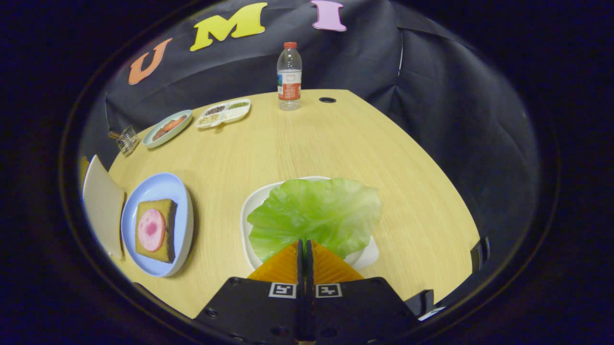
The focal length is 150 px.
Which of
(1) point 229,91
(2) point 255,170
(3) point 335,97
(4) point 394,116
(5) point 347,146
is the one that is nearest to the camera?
(2) point 255,170

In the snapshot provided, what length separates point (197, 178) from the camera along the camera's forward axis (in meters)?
0.223

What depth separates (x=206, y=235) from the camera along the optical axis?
156 millimetres

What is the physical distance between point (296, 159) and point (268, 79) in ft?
1.938

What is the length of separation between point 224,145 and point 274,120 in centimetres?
14.7

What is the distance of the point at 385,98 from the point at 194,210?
3.296 feet

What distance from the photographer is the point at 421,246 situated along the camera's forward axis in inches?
6.02

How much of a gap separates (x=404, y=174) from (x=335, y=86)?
2.262ft

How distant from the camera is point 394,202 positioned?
8.26 inches

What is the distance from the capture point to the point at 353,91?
0.708 m

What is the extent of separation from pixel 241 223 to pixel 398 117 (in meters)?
0.911

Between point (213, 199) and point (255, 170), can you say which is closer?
point (213, 199)

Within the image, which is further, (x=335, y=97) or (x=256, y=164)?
(x=335, y=97)

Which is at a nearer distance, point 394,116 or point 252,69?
point 252,69

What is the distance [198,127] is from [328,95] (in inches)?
18.27

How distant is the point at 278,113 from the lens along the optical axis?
38.5 centimetres

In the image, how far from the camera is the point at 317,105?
426 millimetres

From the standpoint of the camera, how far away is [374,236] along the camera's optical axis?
0.558 feet

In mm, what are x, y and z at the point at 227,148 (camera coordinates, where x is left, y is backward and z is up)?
(174, -283, 66)

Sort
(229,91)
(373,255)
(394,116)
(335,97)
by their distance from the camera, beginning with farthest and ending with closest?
(394,116) → (229,91) → (335,97) → (373,255)

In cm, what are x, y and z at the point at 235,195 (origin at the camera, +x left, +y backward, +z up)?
(11.2, -20.7, -3.3)

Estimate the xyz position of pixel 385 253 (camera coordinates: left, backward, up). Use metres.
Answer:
(-0.092, -0.152, -0.110)

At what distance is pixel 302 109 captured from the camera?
1.333 ft
